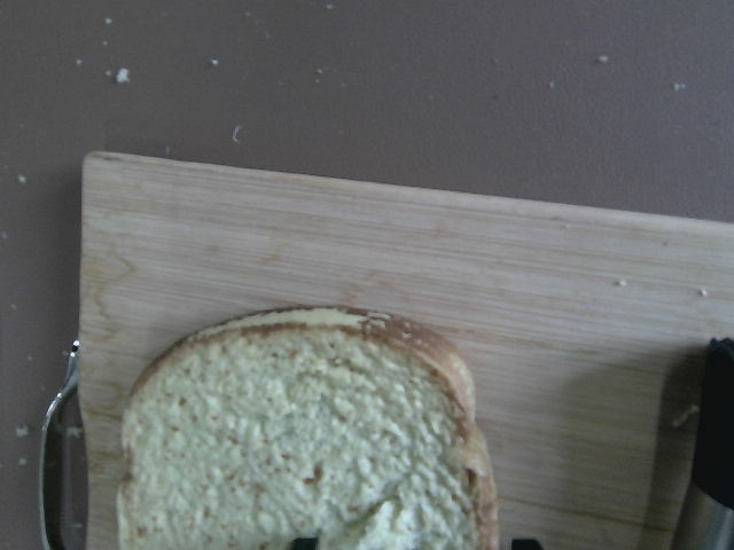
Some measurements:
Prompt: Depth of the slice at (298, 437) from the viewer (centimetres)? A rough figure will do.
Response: 15 cm.

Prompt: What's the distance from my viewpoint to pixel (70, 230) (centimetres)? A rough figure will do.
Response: Pixel (70, 230) sits about 18 cm away.

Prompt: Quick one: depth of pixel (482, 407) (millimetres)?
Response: It's 148 mm away.

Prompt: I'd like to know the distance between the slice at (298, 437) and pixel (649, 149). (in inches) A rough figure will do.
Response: About 5 in apart.

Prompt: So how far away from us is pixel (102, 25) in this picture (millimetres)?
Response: It's about 171 mm away.

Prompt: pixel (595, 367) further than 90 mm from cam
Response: Yes.

